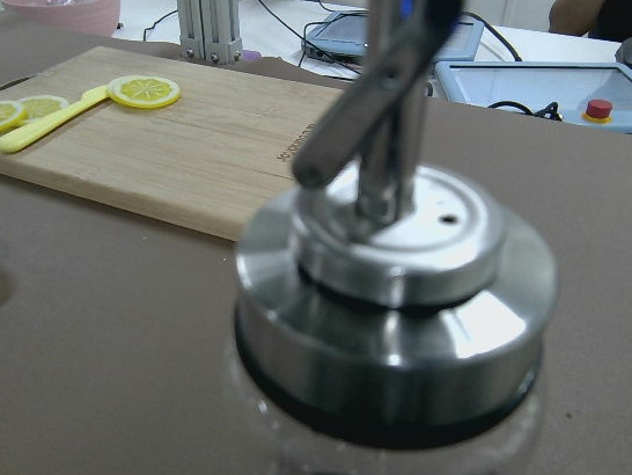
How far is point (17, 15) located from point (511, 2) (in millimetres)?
1998

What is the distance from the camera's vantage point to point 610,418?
0.252m

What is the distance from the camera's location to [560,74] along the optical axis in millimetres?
826

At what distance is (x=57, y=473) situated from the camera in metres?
0.224

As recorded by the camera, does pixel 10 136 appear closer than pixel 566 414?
No

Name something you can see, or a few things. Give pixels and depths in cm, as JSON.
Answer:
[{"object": "silver pour-spout cap", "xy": [394, 283], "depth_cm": 14.1}]

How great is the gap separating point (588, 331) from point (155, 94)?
1.299 feet

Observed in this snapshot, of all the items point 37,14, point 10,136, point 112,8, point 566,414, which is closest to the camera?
point 566,414

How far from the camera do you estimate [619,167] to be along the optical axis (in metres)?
0.445

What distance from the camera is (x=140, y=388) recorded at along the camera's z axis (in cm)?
25.9

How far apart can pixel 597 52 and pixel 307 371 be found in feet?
3.529

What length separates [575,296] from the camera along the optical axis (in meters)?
0.319

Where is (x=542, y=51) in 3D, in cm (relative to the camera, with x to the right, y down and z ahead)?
(41.9, -34.5, 100.3)

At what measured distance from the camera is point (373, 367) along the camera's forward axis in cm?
13.6

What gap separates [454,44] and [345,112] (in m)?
0.881

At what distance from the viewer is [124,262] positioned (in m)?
0.334

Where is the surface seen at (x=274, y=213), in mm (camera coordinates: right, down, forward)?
(-14, -8, 176)

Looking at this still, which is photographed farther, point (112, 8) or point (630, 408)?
point (112, 8)
